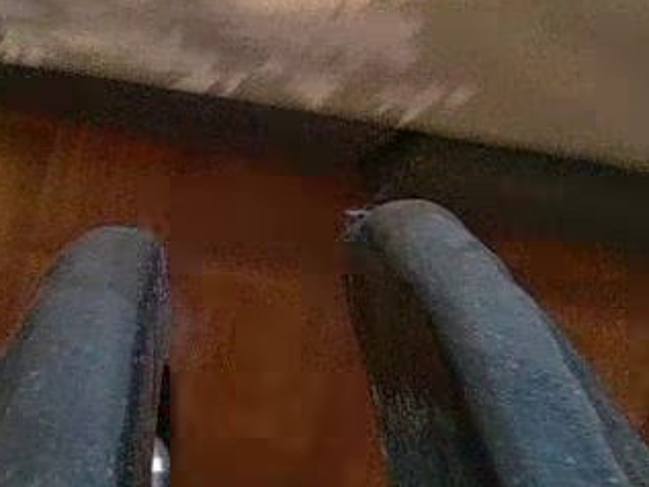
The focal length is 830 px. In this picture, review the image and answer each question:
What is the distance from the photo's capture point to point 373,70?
37.2cm

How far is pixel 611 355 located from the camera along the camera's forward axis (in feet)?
2.435

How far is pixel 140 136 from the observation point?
2.220ft

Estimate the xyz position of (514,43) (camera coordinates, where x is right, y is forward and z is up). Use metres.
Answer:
(0.077, 0.341, 0.082)

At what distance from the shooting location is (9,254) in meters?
0.671

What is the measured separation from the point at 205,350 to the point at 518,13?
44.8 centimetres

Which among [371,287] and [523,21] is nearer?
[371,287]

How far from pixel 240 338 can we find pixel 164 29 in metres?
0.381

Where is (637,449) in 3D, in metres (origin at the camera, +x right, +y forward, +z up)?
(0.024, 0.066, -0.016)

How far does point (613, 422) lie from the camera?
6.6 cm

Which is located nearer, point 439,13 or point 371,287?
point 371,287

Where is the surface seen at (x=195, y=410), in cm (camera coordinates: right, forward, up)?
(-11.1, 69.3, -14.1)

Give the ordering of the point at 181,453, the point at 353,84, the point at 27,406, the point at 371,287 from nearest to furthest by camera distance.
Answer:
the point at 27,406
the point at 371,287
the point at 353,84
the point at 181,453

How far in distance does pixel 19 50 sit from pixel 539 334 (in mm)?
377

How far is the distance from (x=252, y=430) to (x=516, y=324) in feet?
2.129

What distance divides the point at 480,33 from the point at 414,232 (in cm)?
26.4

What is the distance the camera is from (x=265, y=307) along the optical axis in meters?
0.696

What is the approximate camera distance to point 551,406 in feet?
0.214

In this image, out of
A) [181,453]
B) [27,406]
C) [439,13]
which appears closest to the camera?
[27,406]

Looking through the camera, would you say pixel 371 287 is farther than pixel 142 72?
No

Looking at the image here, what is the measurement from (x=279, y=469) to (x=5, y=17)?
46.4 cm

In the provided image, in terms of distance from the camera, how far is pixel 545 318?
7.6cm

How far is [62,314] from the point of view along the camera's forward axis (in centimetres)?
7.1
